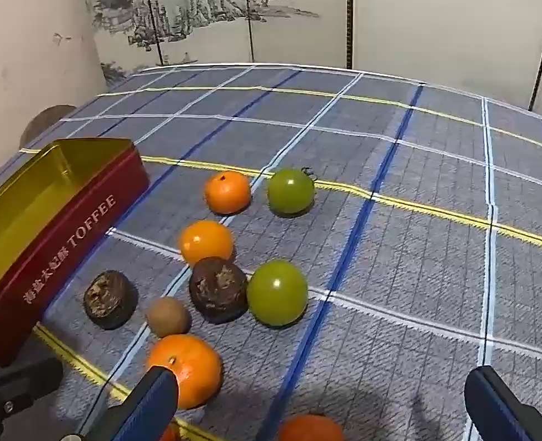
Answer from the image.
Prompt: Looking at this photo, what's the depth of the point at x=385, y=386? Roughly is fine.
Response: Roughly 16 cm from the viewpoint.

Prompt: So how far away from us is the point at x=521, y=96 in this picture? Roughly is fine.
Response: 65 cm or so.

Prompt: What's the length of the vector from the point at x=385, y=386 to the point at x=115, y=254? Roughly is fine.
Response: Somewhere around 23 cm.

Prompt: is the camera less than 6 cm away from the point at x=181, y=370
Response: no

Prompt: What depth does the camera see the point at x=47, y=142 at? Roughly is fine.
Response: About 53 cm from the camera.

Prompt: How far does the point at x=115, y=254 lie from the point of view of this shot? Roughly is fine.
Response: Its depth is about 27 cm.

